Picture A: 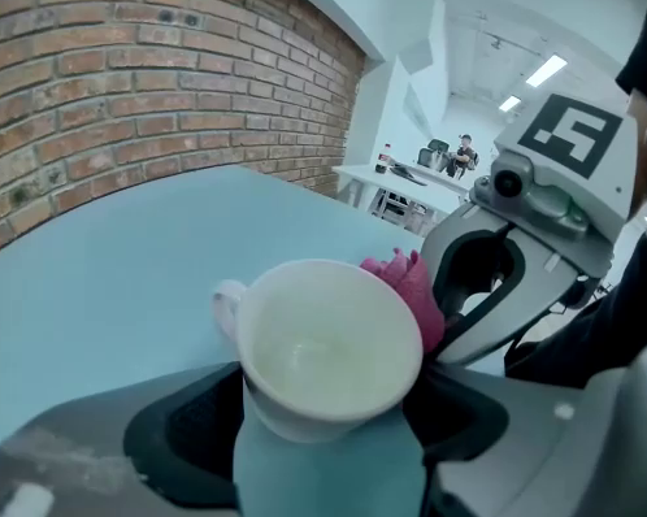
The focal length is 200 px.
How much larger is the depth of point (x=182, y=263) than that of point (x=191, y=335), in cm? around 6.6 cm
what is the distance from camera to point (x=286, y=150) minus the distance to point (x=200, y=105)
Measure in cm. around 37.6 cm
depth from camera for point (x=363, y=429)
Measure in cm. around 11.7 cm
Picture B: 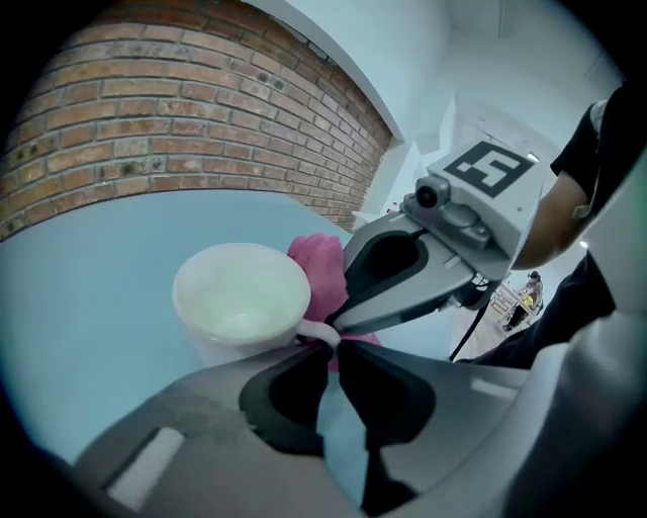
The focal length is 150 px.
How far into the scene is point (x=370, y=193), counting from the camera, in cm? around 124.0 cm
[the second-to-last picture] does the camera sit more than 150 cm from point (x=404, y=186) no
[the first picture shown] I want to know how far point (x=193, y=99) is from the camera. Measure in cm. around 38.3 cm
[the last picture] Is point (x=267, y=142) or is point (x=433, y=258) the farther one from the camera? point (x=267, y=142)
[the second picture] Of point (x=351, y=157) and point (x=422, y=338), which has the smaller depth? point (x=422, y=338)
